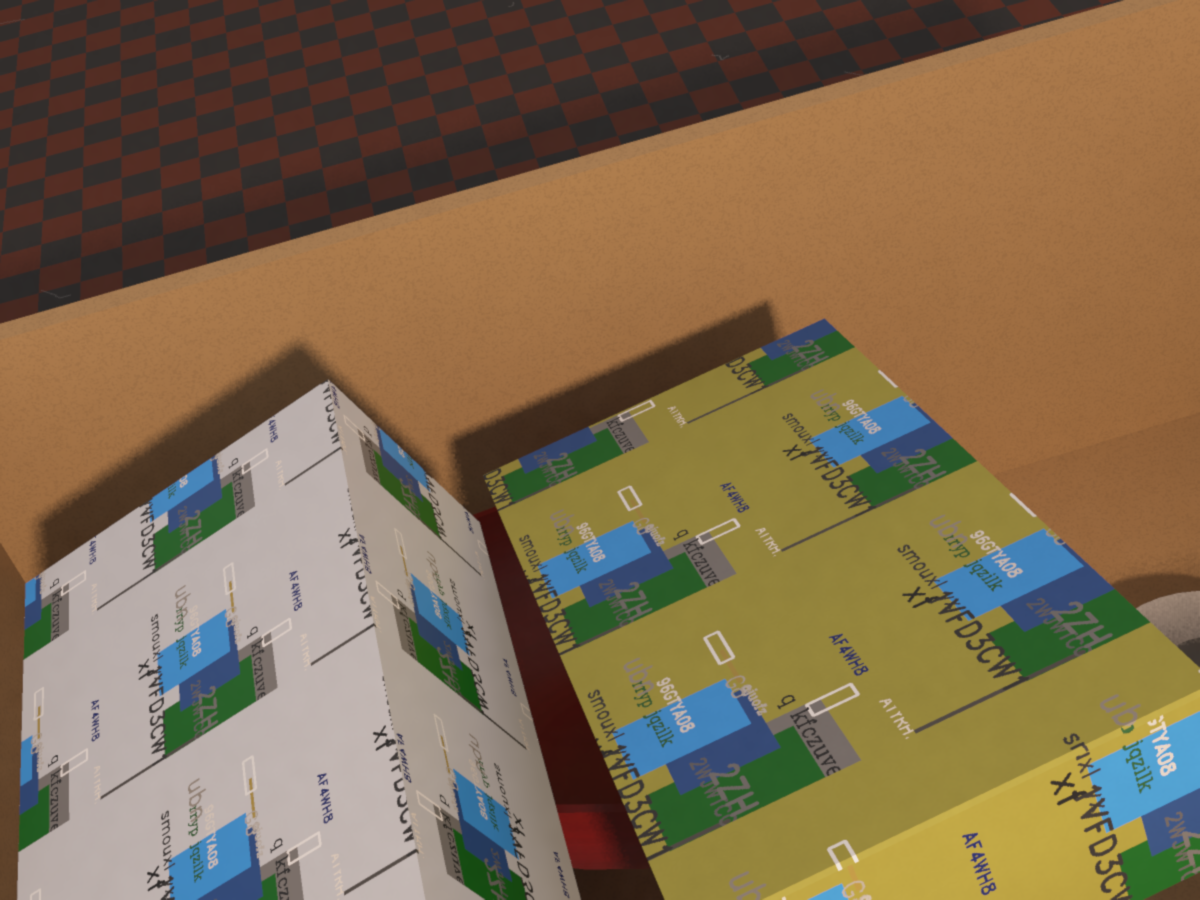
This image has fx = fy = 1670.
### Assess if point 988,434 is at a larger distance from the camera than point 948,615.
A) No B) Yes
B

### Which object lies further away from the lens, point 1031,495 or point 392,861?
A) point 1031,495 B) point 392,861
A

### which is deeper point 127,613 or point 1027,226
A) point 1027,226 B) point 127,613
A

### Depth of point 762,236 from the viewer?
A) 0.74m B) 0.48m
B

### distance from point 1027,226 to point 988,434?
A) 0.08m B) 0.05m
A

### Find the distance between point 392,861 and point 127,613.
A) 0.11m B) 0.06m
A

